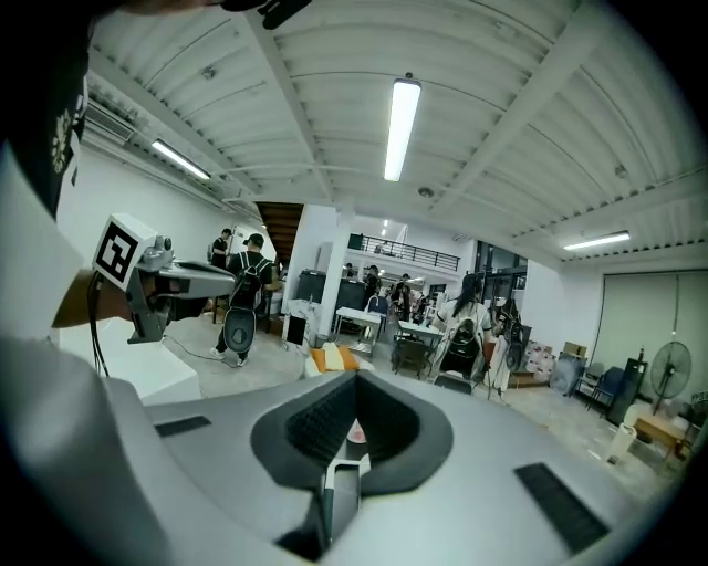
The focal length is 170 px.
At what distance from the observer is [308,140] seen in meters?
1.521

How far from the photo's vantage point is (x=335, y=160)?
2.017 metres

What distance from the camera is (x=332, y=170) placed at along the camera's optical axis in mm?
2272

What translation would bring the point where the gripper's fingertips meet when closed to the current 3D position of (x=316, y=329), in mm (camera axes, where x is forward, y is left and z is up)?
(2656, 663, -659)

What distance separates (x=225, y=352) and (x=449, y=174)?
3.861 meters

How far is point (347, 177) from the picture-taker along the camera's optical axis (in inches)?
94.23

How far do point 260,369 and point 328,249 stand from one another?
10.574 feet

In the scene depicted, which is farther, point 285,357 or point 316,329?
point 316,329

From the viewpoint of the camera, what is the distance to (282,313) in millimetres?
3253

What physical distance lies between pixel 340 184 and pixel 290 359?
297.9cm

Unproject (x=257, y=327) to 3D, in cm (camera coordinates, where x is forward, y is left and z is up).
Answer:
(304.1, 199.8, -79.7)

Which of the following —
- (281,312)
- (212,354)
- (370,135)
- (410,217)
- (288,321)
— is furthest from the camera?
(281,312)

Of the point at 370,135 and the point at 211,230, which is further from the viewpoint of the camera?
the point at 211,230

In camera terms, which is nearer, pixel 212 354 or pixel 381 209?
pixel 212 354

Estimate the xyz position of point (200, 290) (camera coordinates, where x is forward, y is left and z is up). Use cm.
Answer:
(16.9, 20.0, -0.2)

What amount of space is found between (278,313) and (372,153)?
3302mm

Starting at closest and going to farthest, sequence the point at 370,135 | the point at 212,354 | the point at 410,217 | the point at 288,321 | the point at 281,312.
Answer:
the point at 370,135, the point at 212,354, the point at 288,321, the point at 410,217, the point at 281,312

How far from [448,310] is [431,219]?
2134 millimetres

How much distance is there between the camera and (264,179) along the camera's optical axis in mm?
2702

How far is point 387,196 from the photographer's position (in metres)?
2.739

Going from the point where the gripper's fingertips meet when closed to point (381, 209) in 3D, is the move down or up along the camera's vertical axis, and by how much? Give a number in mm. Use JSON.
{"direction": "up", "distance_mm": 1482}

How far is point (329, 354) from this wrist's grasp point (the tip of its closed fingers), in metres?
1.982

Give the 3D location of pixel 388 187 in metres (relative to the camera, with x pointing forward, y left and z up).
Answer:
(2.465, -0.533, 1.655)

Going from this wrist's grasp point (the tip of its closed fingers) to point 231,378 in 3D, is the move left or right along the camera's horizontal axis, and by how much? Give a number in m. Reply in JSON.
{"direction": "left", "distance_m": 1.365}

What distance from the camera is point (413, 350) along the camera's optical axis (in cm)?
223.3

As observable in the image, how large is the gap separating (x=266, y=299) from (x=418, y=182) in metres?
3.290

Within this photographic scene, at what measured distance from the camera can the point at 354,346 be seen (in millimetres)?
2772
